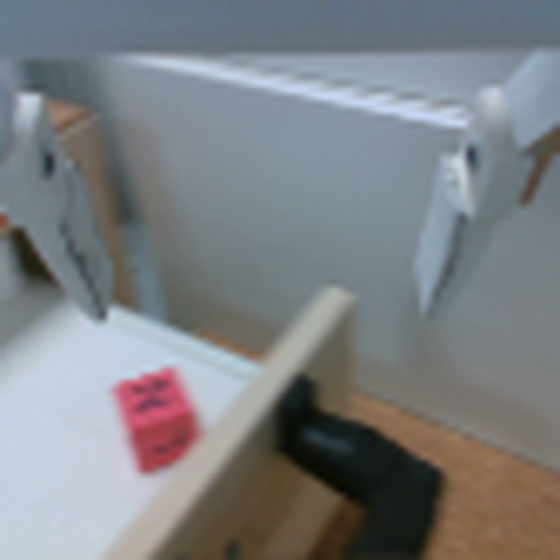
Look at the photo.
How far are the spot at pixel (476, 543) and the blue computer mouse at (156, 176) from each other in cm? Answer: No blue computer mouse in view
